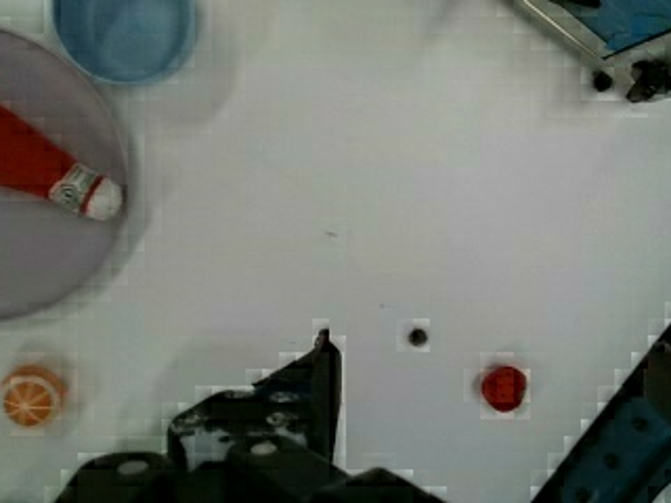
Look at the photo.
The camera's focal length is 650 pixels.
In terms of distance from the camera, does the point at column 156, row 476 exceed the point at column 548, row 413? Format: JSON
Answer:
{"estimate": false}
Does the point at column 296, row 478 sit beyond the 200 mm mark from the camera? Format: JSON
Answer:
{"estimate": false}
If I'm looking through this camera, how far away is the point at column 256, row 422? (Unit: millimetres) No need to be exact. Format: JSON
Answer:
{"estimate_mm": 114}
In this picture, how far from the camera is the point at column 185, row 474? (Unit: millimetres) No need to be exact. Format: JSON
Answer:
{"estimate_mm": 101}
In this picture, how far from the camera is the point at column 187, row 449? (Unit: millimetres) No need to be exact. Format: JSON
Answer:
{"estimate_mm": 107}
